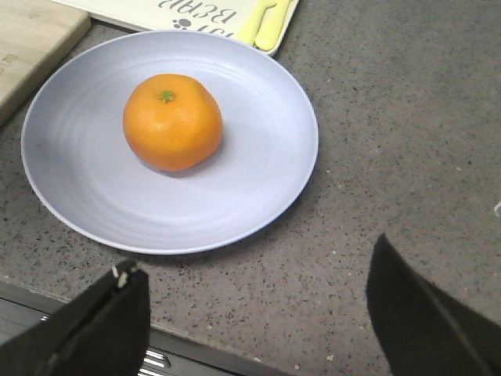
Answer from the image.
Operator: With the camera turning leftward, would whatever is at the centre of the current view leave the shot later or earlier than the orange at x=173, y=121? Format: JSON
Robot: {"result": "earlier"}
Operator: Panning which way, right or left, would be sensible if you want the orange at x=173, y=121 centred in the shot? Format: JSON
Robot: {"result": "left"}
